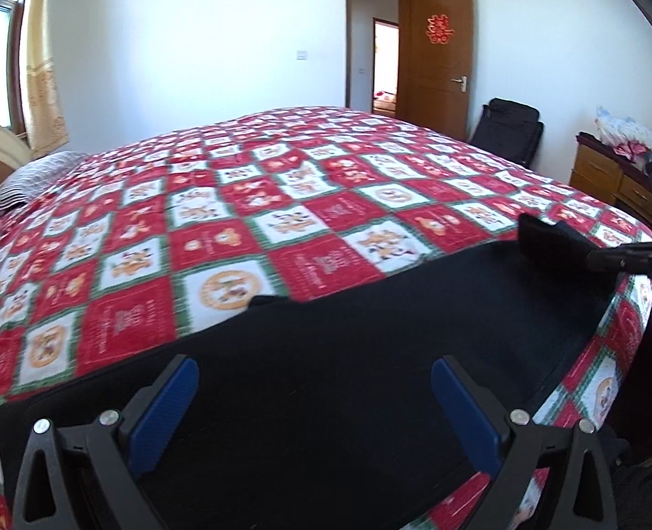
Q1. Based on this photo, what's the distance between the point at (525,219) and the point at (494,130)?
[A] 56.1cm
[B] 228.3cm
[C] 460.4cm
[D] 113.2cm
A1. [B]

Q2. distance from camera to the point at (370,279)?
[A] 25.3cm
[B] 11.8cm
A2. [A]

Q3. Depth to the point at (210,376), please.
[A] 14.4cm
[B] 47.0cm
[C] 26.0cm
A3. [A]

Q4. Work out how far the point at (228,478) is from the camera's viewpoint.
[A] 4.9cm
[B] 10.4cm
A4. [B]

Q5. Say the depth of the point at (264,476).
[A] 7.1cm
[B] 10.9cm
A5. [B]

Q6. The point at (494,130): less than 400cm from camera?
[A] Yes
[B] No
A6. [A]

